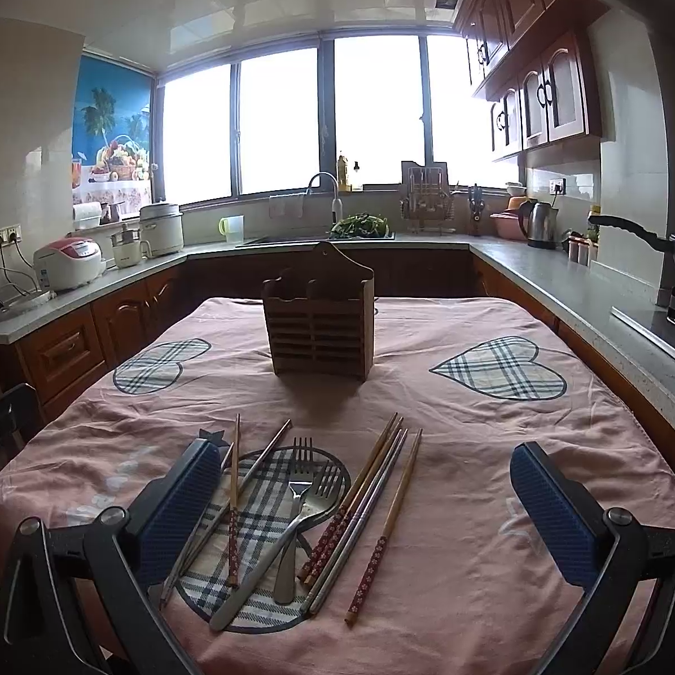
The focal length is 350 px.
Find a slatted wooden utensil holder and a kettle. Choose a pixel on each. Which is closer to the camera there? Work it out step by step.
Slatted wooden utensil holder: pixel (320, 307), depth ≈ 46.3 cm
Kettle: pixel (536, 215), depth ≈ 145.1 cm
Compare the depths: 46.3 < 145.1
Closer to the camera: slatted wooden utensil holder
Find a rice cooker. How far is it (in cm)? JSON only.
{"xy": [160, 220], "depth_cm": 161.3}
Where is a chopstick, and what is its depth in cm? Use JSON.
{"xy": [363, 587], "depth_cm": 19.9}
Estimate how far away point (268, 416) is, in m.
0.41
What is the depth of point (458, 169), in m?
2.04
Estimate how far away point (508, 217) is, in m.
1.69
